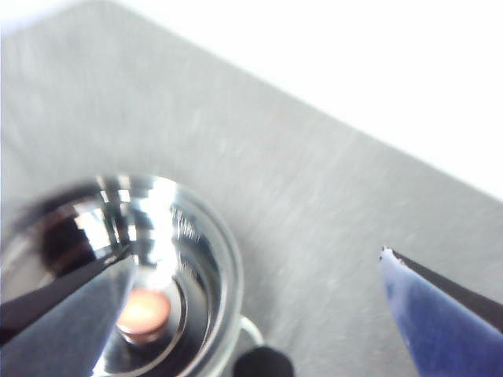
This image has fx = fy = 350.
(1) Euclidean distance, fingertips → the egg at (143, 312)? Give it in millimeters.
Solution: ~318mm
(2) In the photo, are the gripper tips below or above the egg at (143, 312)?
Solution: above
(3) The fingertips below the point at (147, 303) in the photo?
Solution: no
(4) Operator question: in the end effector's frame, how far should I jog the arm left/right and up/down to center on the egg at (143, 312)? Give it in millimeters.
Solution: left by 128mm, down by 205mm
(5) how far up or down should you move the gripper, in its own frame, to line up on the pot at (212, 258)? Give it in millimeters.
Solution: down by 133mm
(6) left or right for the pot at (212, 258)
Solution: left
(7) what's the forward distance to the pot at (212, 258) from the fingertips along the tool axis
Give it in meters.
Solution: ~0.205m
